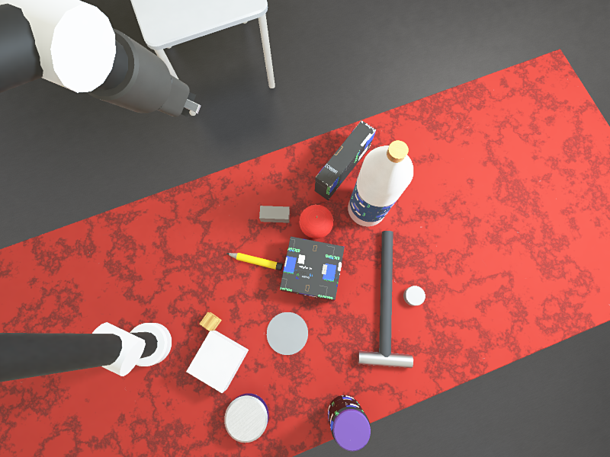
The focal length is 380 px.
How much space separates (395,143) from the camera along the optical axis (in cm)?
58.9

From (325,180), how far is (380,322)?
0.32 metres

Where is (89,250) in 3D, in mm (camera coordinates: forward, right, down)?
(867, -486, 51)

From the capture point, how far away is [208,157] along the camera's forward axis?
5.533 ft

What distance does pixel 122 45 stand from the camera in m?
0.37

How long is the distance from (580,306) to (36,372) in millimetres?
988

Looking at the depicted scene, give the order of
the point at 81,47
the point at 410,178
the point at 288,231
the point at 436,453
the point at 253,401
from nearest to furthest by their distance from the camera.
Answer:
1. the point at 81,47
2. the point at 410,178
3. the point at 253,401
4. the point at 288,231
5. the point at 436,453

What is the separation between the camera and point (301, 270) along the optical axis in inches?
31.57

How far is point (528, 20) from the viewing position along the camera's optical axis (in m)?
1.85

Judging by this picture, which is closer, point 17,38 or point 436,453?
point 17,38

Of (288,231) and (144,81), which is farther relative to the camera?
(288,231)

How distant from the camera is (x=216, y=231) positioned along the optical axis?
87.7cm

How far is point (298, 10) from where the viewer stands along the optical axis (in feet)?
6.12

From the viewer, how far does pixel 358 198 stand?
0.75 meters

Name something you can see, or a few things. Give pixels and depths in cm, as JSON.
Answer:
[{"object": "cube", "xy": [210, 321], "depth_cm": 80.1}, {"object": "jar", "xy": [348, 423], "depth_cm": 65.9}, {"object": "box", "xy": [344, 160], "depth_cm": 82.0}, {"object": "block", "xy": [274, 214], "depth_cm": 85.4}]

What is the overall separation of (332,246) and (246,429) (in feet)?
1.30

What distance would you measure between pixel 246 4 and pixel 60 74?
1.23 meters

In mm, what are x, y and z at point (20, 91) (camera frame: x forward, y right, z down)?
(1766, -1307, -628)
